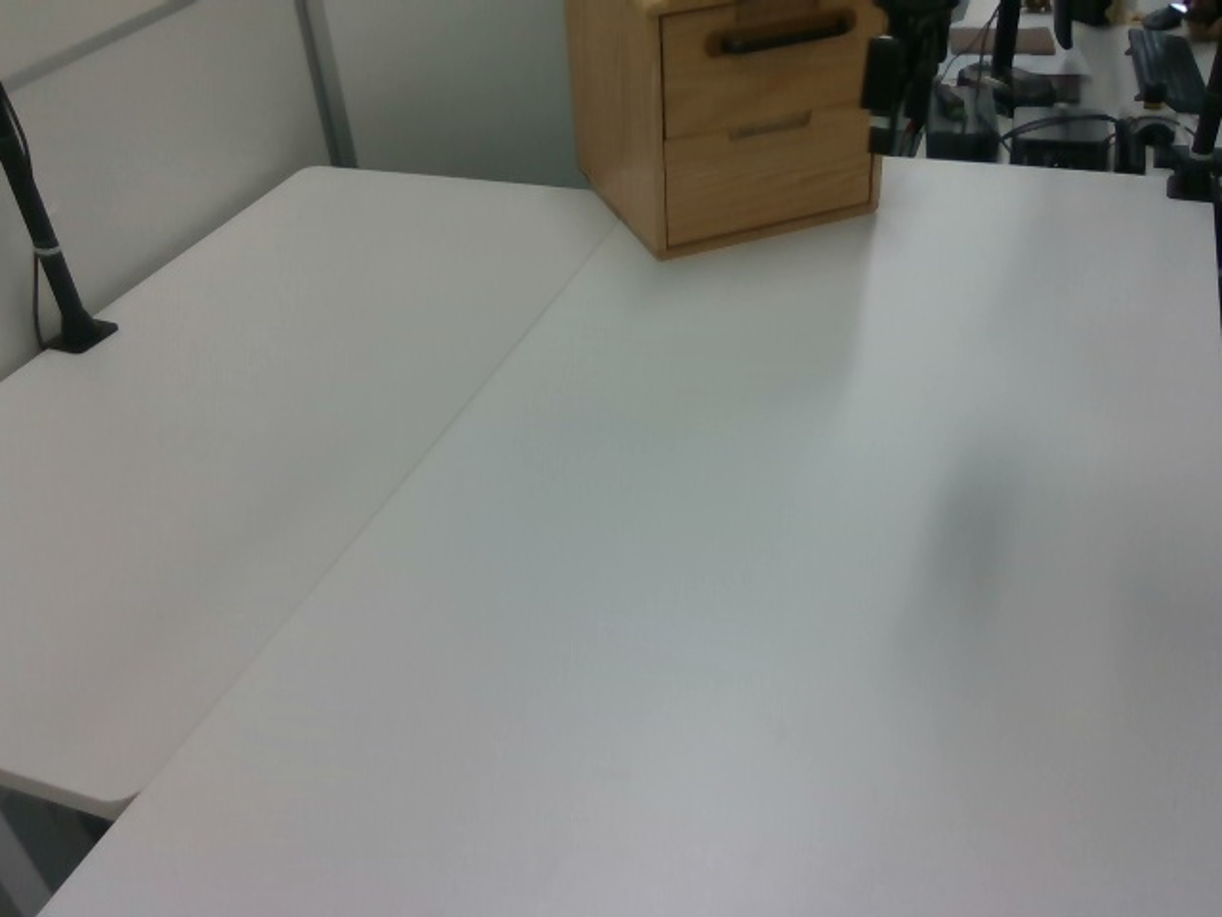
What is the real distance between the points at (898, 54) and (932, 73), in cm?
11.9
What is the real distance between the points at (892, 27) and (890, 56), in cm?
3.5
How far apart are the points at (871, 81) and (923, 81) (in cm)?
12.1
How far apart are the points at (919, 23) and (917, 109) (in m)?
0.113
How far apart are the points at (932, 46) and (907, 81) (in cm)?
5.7
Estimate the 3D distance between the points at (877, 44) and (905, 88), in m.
0.055
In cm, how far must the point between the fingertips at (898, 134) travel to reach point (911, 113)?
4.4
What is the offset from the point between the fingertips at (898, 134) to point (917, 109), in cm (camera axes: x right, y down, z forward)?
2.3, -3.0, 2.4
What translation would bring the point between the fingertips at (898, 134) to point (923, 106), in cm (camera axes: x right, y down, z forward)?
2.7, -3.2, 1.9
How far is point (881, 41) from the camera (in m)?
0.947
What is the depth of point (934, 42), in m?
1.001
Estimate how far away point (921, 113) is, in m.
1.074
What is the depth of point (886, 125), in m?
0.992
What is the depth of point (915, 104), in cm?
107.2
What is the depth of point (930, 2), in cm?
94.5
